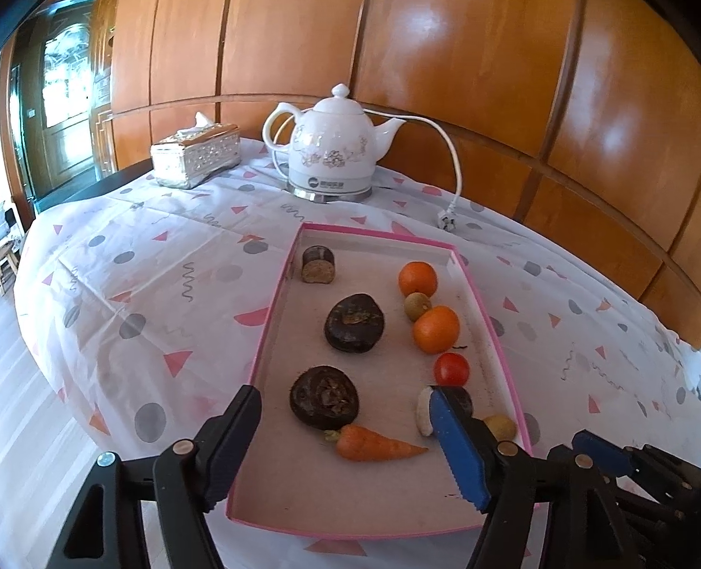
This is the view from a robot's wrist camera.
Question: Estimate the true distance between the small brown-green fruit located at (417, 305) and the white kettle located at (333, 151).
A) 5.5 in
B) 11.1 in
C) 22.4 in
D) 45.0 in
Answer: B

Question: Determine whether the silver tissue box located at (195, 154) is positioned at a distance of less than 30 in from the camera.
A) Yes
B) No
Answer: A

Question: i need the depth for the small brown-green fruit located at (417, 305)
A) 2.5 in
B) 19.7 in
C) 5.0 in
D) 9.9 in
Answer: D

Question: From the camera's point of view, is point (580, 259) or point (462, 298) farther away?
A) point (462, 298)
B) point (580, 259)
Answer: B

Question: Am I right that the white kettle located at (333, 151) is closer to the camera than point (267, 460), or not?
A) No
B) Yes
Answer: A

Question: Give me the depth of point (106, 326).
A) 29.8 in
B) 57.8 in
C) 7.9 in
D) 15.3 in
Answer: C

